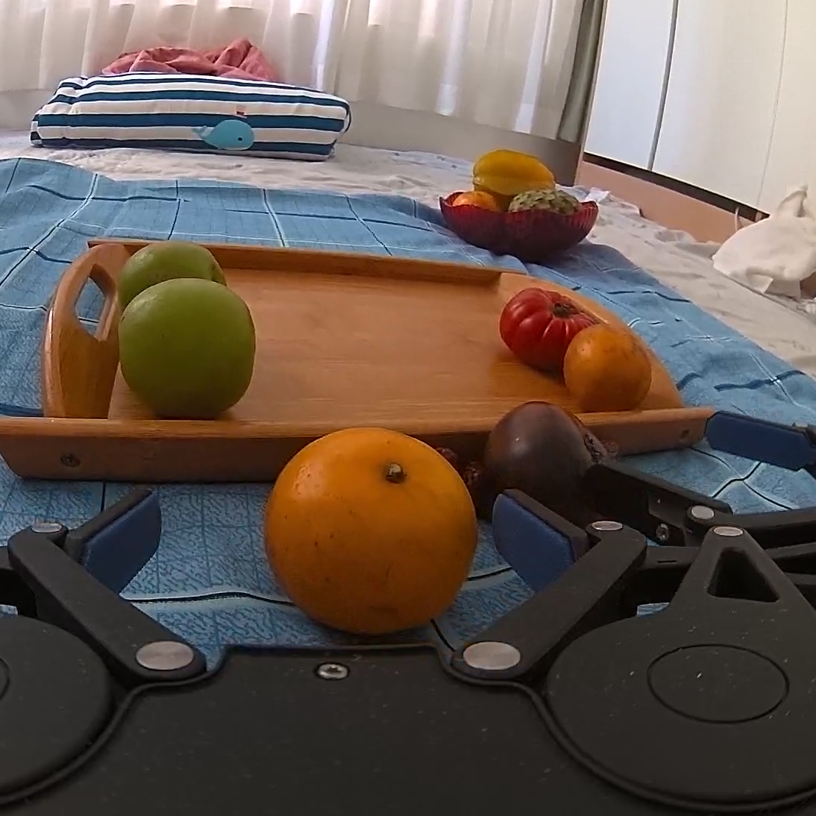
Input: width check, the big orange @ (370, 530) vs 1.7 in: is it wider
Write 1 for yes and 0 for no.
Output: 1
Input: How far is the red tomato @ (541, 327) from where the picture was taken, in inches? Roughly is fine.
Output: Depth: 13 in.
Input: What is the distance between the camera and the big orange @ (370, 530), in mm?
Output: 142 mm.
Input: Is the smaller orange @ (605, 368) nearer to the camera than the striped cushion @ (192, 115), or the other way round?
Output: The smaller orange is closest.
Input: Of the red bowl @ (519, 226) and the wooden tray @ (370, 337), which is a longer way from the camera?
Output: That's the red bowl.
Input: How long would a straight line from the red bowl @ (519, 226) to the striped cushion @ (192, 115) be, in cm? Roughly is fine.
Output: I'd say 78 cm.
